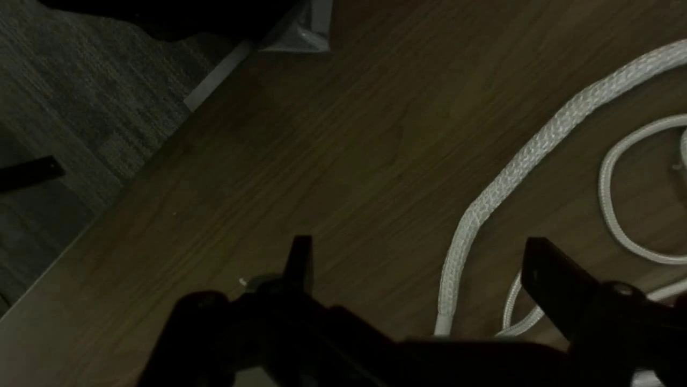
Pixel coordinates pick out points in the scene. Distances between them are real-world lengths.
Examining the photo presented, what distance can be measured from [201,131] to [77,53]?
99.8 cm

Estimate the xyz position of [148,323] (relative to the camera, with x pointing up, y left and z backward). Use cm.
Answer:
(-11.5, 17.6, -35.4)

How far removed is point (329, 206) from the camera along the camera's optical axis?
0.950 ft

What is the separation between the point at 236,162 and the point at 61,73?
3.468ft

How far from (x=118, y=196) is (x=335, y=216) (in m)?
0.178

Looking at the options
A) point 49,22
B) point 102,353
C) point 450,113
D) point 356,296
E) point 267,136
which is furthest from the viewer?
point 49,22

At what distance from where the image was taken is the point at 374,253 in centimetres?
29.7

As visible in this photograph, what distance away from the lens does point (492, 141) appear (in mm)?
255

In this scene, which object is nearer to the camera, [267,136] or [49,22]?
[267,136]

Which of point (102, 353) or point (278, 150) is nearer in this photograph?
point (278, 150)

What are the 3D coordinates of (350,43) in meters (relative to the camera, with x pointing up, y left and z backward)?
(0.097, -0.003, -0.251)

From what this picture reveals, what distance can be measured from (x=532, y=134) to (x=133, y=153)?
1.104 m

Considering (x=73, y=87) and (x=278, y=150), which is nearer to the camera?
(x=278, y=150)

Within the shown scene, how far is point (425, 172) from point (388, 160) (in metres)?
0.026

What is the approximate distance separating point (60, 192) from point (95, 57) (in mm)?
429

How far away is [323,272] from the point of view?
309mm

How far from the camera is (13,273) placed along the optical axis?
51.41 inches

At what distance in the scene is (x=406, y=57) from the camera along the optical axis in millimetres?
248

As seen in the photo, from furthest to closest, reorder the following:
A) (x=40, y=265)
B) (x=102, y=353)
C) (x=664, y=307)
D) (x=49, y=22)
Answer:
(x=40, y=265) → (x=49, y=22) → (x=102, y=353) → (x=664, y=307)

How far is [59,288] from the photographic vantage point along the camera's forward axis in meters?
0.356

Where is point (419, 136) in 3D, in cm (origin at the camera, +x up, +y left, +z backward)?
(3.9, -5.0, -26.3)

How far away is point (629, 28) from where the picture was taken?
0.223 metres

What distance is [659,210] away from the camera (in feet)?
0.832
